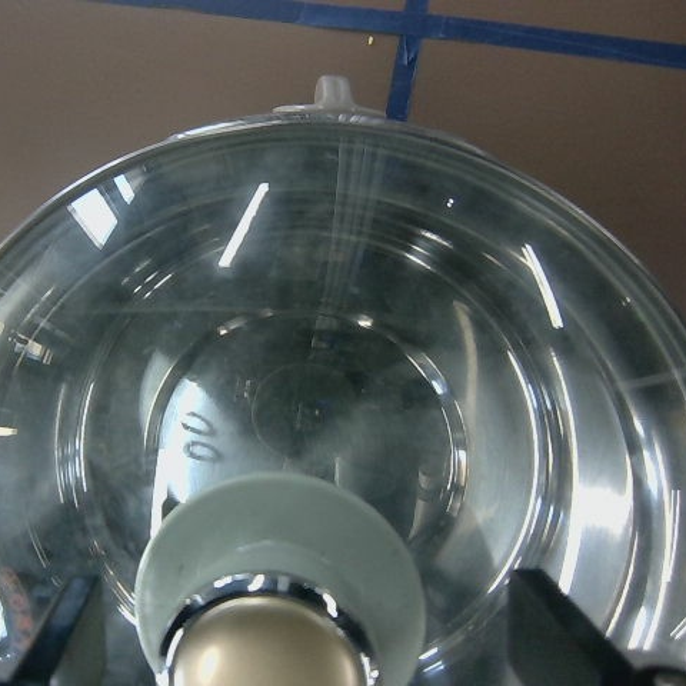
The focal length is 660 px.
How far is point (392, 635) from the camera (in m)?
0.15
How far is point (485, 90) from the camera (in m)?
0.29
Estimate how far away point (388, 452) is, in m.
0.27
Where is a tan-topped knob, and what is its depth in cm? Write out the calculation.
Location: (262, 639)
Endpoints: (180, 640), (349, 640)
Size in pixels = 349 - 180 = 169 px
Real size: about 3.4 cm
Distance from the camera = focal length * real size / size in pixels = 660 * 3.4 / 169 = 13.3 cm
